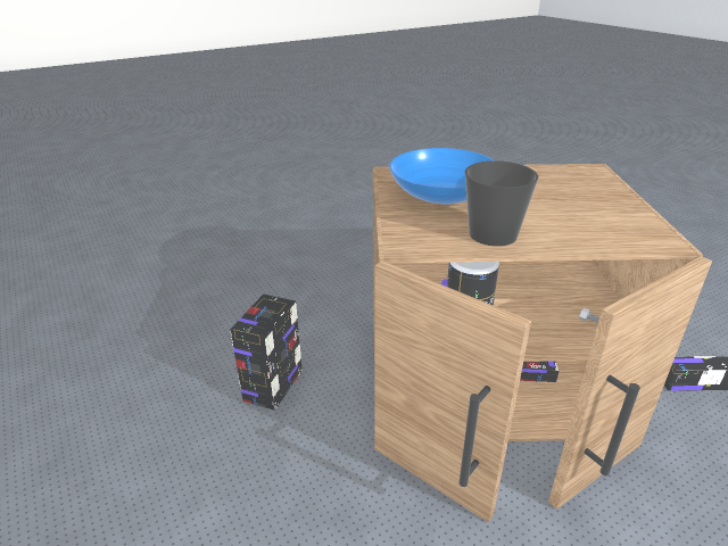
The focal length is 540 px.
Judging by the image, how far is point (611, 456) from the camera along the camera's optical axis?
645 mm

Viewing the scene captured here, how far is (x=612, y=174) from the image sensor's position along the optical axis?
34.10 inches

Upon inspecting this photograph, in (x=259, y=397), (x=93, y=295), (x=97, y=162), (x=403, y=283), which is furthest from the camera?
(x=97, y=162)

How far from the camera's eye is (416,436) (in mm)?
729

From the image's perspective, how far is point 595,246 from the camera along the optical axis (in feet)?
2.201

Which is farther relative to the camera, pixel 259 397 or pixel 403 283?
pixel 259 397

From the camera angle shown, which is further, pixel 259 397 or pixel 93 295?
pixel 93 295

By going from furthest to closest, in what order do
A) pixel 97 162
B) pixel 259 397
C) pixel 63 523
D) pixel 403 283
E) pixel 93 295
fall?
pixel 97 162, pixel 93 295, pixel 259 397, pixel 63 523, pixel 403 283

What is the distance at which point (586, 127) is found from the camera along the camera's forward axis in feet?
6.962

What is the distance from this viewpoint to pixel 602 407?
65.0 cm

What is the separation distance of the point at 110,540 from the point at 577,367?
768 mm

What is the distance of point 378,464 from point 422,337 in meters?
0.259

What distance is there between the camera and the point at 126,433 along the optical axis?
84.3 centimetres

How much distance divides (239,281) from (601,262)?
0.742 meters

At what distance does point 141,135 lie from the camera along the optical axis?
2091 millimetres

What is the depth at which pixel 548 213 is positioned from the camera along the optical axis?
750 millimetres

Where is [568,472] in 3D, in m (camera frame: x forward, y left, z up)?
(0.683, -0.258, -0.252)

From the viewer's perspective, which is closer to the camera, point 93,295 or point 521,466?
point 521,466

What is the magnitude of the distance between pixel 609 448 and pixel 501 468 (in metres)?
0.129

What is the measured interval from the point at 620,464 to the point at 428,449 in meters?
0.296

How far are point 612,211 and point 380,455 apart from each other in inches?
19.06

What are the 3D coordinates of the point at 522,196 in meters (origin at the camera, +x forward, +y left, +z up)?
(0.630, -0.185, 0.089)

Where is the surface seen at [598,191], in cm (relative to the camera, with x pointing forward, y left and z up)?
(81.0, -35.2, 12.2)
